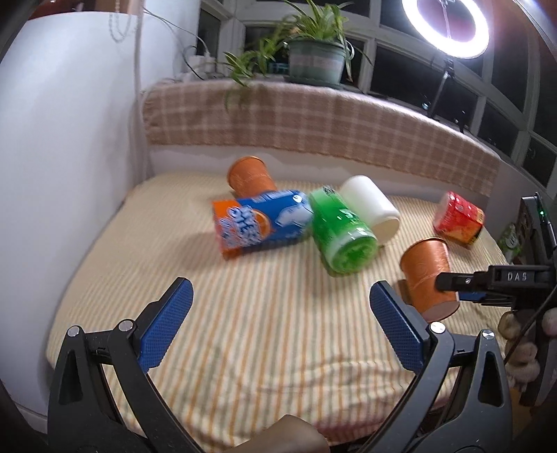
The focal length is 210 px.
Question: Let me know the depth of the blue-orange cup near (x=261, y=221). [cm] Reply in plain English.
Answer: The blue-orange cup near (x=261, y=221) appears at a camera distance of 24.9 cm.

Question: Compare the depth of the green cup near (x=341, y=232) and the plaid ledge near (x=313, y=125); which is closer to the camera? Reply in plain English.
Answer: Of the two, the green cup near (x=341, y=232) and the plaid ledge near (x=313, y=125), the one nearest the camera is the green cup.

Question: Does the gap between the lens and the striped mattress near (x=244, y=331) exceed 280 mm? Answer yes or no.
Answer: No

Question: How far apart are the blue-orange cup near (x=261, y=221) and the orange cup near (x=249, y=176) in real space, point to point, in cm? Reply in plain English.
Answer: The real-world distance between the blue-orange cup near (x=261, y=221) and the orange cup near (x=249, y=176) is approximately 10.0 cm.

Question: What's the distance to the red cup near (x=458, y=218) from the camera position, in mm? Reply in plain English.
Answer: The red cup near (x=458, y=218) is at a depth of 290 mm.

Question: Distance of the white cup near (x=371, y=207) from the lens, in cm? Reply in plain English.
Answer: The distance from the camera to the white cup near (x=371, y=207) is 27.3 cm.

